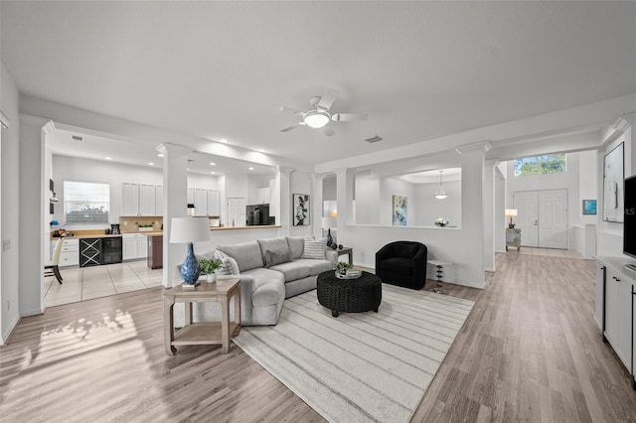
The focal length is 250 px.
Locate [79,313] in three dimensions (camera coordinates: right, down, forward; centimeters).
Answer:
(-323, 138, 340)

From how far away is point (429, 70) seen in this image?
2574 mm

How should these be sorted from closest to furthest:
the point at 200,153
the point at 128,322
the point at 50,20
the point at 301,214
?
the point at 50,20 < the point at 128,322 < the point at 200,153 < the point at 301,214

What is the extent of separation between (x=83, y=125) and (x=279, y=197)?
381 centimetres

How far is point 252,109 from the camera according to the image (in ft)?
11.7

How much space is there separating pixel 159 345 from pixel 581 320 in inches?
194

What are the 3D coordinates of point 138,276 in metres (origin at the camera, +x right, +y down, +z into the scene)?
(-3.82, 1.39, 5.34)

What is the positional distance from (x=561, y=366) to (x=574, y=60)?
2.84 metres

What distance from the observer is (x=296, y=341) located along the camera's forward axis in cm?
260

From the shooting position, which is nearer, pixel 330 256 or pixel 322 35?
pixel 322 35

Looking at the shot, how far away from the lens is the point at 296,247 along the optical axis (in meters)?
4.79

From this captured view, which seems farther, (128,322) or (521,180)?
(521,180)

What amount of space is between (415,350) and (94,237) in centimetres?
770

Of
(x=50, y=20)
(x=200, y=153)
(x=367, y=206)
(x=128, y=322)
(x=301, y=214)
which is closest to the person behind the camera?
(x=50, y=20)

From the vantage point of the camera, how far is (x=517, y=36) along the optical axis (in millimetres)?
2078

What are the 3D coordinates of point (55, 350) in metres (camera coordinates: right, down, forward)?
(-2.59, 1.36, 2.47)

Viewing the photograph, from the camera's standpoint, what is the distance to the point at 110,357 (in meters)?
2.34

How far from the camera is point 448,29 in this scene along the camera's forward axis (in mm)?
2016

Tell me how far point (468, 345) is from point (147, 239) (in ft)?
24.4

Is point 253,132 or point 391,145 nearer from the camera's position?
point 253,132

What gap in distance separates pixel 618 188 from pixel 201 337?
5762 mm

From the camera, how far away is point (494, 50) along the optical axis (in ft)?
7.38

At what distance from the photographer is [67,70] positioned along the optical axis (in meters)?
2.62
